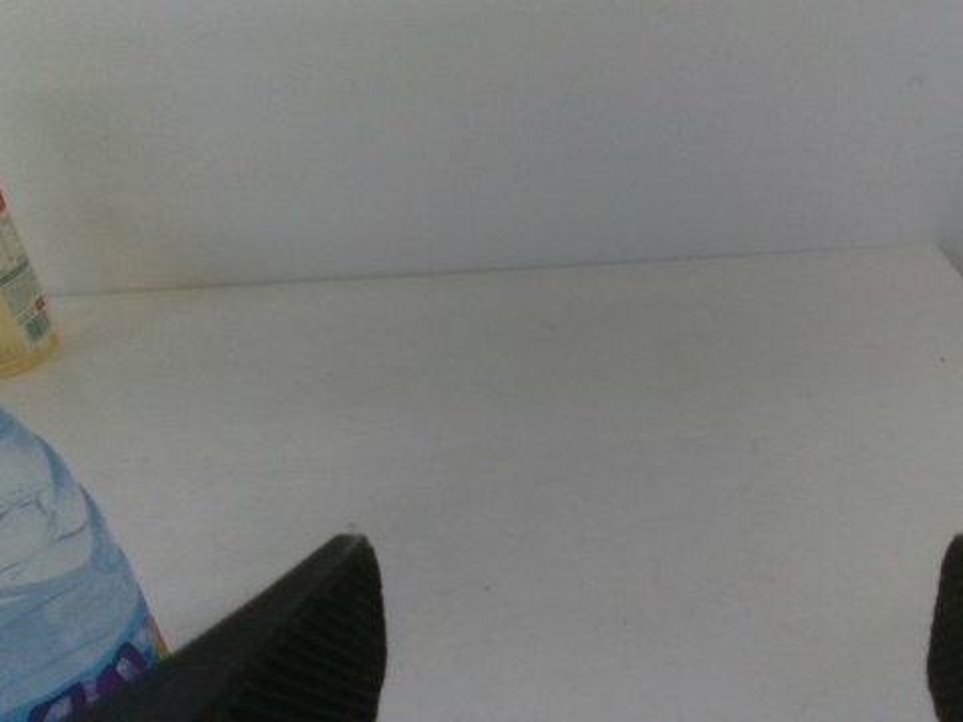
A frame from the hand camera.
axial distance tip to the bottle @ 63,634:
9.7 cm.
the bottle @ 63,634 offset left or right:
14.9 cm to the left.
